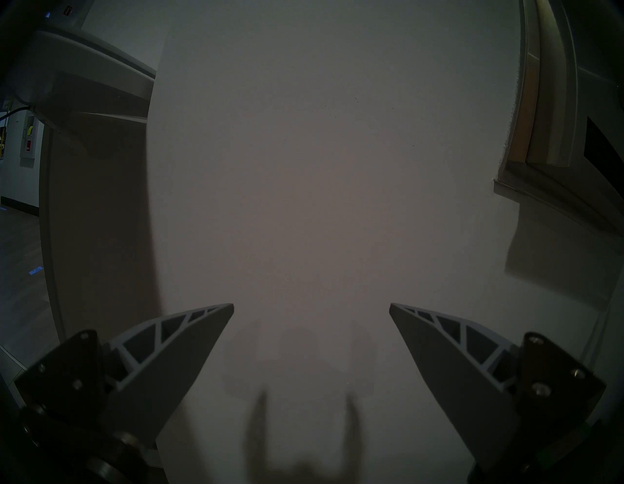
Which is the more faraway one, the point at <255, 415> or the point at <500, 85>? the point at <255, 415>
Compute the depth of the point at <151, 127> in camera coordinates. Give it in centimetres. approx. 16 centimetres
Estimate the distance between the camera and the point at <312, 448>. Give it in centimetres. approx. 27 centimetres
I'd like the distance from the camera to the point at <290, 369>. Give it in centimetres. approx. 23 centimetres
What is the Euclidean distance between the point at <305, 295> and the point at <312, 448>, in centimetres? approx. 23 centimetres
